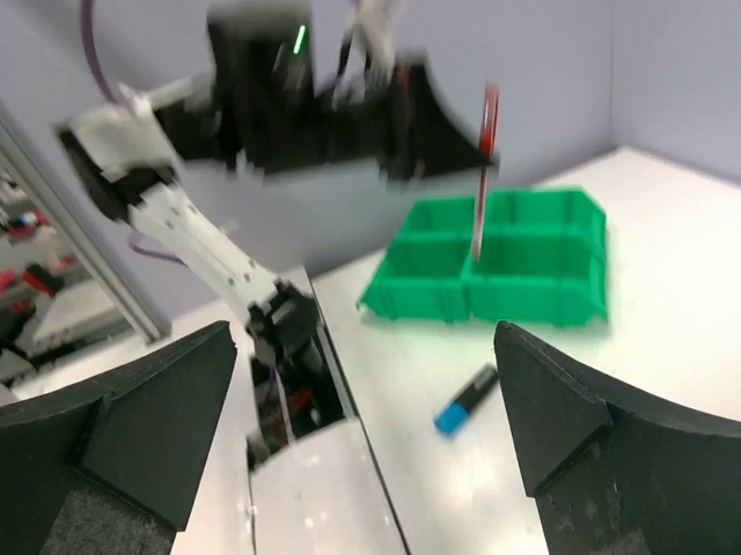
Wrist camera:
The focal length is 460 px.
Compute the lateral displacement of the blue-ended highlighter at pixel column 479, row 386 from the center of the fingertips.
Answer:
Around 12.2 cm right.
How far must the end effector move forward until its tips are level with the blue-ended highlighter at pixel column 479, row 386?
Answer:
The blue-ended highlighter at pixel column 479, row 386: 16.4 cm.
